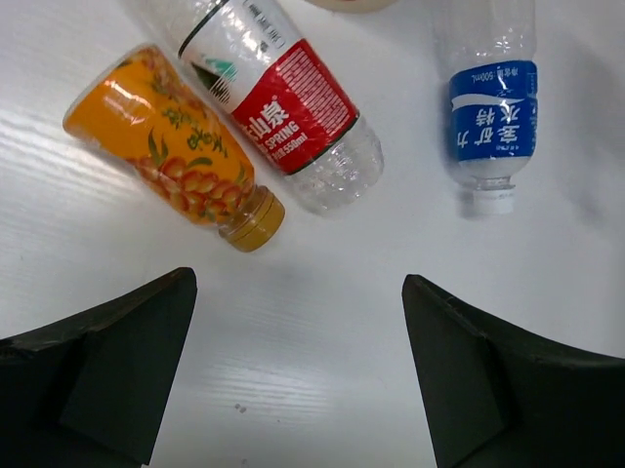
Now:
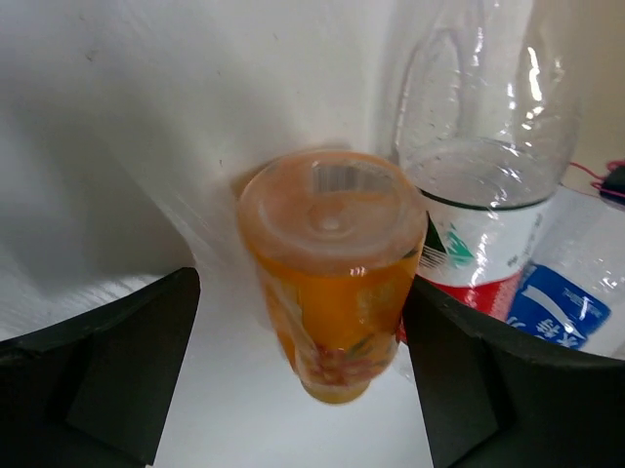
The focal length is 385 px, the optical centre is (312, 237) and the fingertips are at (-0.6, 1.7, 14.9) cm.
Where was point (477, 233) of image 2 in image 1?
[215, 43]
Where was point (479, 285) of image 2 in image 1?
[259, 77]
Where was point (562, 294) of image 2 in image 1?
[474, 82]
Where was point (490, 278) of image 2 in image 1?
[261, 66]
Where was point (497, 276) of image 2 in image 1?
[264, 63]
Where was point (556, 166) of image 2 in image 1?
out of view
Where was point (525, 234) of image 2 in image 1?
[244, 14]
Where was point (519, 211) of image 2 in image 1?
[223, 6]
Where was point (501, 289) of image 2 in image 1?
[279, 71]
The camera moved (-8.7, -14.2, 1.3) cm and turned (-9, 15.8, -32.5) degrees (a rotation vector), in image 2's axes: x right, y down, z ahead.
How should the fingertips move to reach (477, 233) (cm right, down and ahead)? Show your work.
In image 1: (215, 43)
Lens distortion: small
With the camera's turn undone = (215, 43) rotated by (9, -15.8, 32.5) degrees = (248, -115)
Shift in y = -115 − 233 = -348 px
Pixels from centre = -115 − 237 = -352 px
Depth = (focal length × move down − pixels from centre × move ahead) ÷ shift = (385 × (-14.2) − (-352) × 1.3) ÷ (-348) = (-5467 − (-457.6)) ÷ (-348) = -5009.4 ÷ (-348) = 14.4 cm
Right of the camera = (x − centre x) × depth ÷ focal length = (477 − 312) × 14.4 ÷ 385 = 6.2 cm
Down from the camera = (y − centre y) × depth ÷ focal length = (233 − 237) × 14.4 ÷ 385 = -0.1 cm
Offset = (right, down, depth) − fingertips = (6.2, -0.1, 14.4) − (-0.6, 1.7, 14.9) = (6.8, -1.8, -0.5) cm
Between the fingers? no
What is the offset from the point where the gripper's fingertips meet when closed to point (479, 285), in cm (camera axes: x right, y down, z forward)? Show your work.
In image 1: (259, 77)
Lens distortion: small
With the camera's turn undone = (259, 77) rotated by (9, -15.8, 32.5) degrees = (270, -42)
Shift in y = -42 − 285 = -327 px
Pixels from centre = -42 − 237 = -279 px
Depth = (focal length × move down − pixels from centre × move ahead) ÷ shift = (385 × (-14.2) − (-279) × 1.3) ÷ (-327) = (-5467 − (-362.7)) ÷ (-327) = -5104.3 ÷ (-327) = 15.6 cm
Right of the camera = (x − centre x) × depth ÷ focal length = (479 − 312) × 15.6 ÷ 385 = 6.8 cm
Down from the camera = (y − centre y) × depth ÷ focal length = (285 − 237) × 15.6 ÷ 385 = 1.9 cm
Offset = (right, down, depth) − fingertips = (6.8, 1.9, 15.6) − (-0.6, 1.7, 14.9) = (7.4, 0.2, 0.7) cm
Between the fingers? no
